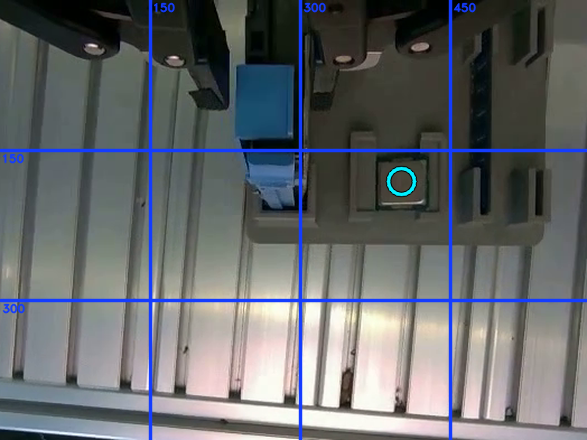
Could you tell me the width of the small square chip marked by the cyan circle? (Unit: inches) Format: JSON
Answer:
{"estimate_in": 1.2}
